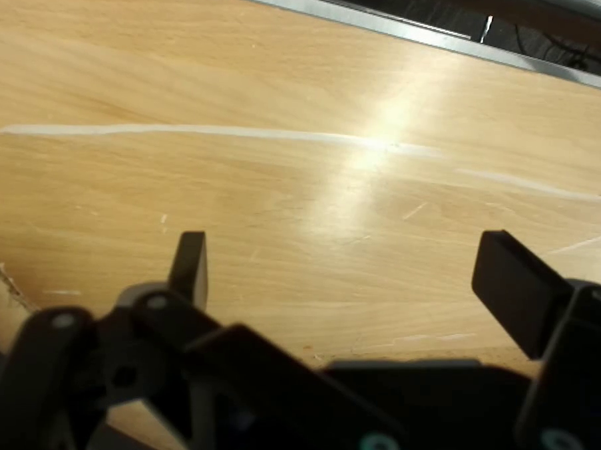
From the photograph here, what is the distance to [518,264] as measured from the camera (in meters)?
0.142

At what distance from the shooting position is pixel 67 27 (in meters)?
0.217

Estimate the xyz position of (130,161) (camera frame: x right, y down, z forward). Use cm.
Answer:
(-8.9, -3.3, 24.9)

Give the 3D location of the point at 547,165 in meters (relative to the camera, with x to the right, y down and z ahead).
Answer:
(0.174, -0.042, 0.363)

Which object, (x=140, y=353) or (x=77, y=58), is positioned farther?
(x=77, y=58)

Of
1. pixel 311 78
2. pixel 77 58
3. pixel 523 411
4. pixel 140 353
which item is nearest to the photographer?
pixel 523 411

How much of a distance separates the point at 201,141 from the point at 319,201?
83 millimetres

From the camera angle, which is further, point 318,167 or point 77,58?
point 318,167

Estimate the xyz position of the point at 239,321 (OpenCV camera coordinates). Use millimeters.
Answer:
(-40, 62, 313)

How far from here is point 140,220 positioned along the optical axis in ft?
0.861

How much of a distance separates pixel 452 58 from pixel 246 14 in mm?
131

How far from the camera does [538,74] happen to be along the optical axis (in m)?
0.334

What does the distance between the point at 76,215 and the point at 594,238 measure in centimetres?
38.5

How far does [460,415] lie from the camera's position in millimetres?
84

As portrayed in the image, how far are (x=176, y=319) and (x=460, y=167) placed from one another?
272mm

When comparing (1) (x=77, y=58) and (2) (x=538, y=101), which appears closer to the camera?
(1) (x=77, y=58)

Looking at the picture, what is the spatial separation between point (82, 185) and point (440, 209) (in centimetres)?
22.9

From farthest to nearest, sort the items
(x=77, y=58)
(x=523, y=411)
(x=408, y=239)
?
(x=408, y=239) → (x=77, y=58) → (x=523, y=411)

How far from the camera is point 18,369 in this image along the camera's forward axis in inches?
3.34

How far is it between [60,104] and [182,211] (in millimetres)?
82

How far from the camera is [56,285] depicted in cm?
25.9

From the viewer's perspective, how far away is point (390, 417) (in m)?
0.073

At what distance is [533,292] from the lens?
0.135 m
